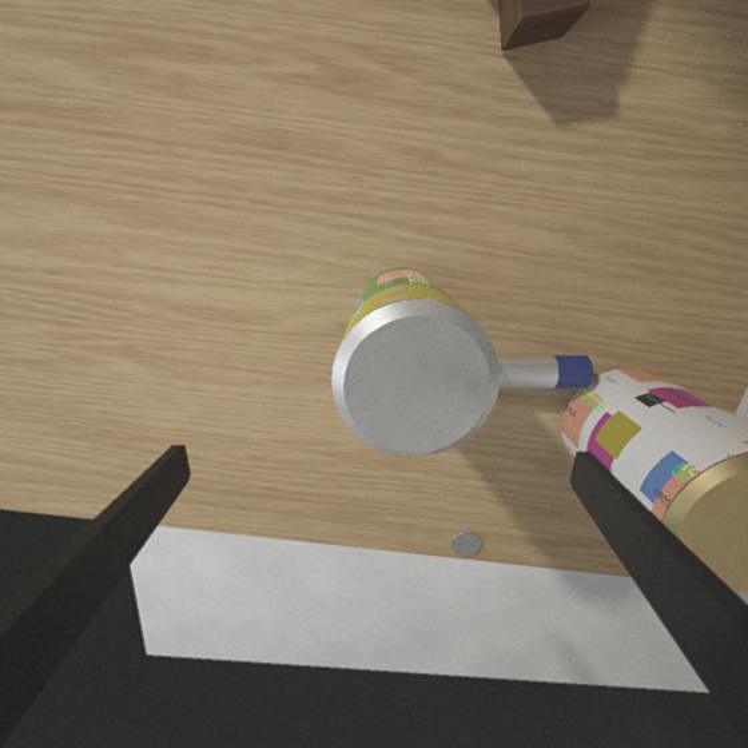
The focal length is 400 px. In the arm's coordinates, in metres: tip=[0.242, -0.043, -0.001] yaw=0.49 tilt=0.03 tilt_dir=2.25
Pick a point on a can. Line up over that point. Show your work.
Can: pixel (413, 367)
Going straight down, the gripper lands at: (380, 417)
Error right in the image ~ 0.009 m
Error up in the image ~ 0.017 m
Image right, in the arm's axes = (cos(yaw), sin(yaw)) = (cos(0.49), sin(0.49)) = (0.882, 0.471)
Image up, in the arm's axes = (-sin(yaw), cos(yaw)) = (-0.471, 0.882)
Move = error right * image right + error up * image up = 0.009 * (0.882, 0.471) + 0.017 * (-0.471, 0.882) = (0.000, 0.019) m
Goal = tip + move = (0.242, -0.043) + (0.000, 0.019) = (0.242, -0.024) m
Length of the move = sqrt(0.000**2 + 0.019**2) = 0.019 m
Lined up before the move (within 0.02 m)? 0.019 < 0.02, so yes
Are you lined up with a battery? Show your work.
Battery: pixel (545, 371)
Going straight down, the gripper lands at: (380, 417)
Error right in the image ~ 0.098 m
Error up in the image ~ -0.023 m (measured in the arm's xy plane; from this camera angle, the point appears above the landing spot)
Image right, in the arm's axes = (cos(yaw), sin(yaw)) = (cos(0.49), sin(0.49)) = (0.882, 0.471)
Image up, in the arm's axes = (-sin(yaw), cos(yaw)) = (-0.471, 0.882)
Move = error right * image right + error up * image up = 0.098 * (0.882, 0.471) + (-0.023) * (-0.471, 0.882) = (0.097, 0.026) m
Goal = tip + move = (0.242, -0.043) + (0.097, 0.026) = (0.339, -0.017) m
Length of the move = sqrt(0.097**2 + 0.026**2) = 0.100 m
Lined up (within 0.02 m)? 0.100 >= 0.02, so no
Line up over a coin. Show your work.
Coin: pixel (465, 542)
Going straight down, the gripper lands at: (380, 417)
Error right in the image ~ 0.065 m
Error up in the image ~ -0.169 m
Image right, in the arm's axes = (cos(yaw), sin(yaw)) = (cos(0.49), sin(0.49)) = (0.882, 0.471)
Image up, in the arm's axes = (-sin(yaw), cos(yaw)) = (-0.471, 0.882)
Move = error right * image right + error up * image up = 0.065 * (0.882, 0.471) + (-0.169) * (-0.471, 0.882) = (0.137, -0.118) m
Goal = tip + move = (0.242, -0.043) + (0.137, -0.118) = (0.379, -0.161) m
Length of the move = sqrt(0.137**2 + (-0.118)**2) = 0.181 m
Lined up before the move (within 0.02 m)? 0.181 >= 0.02, so no
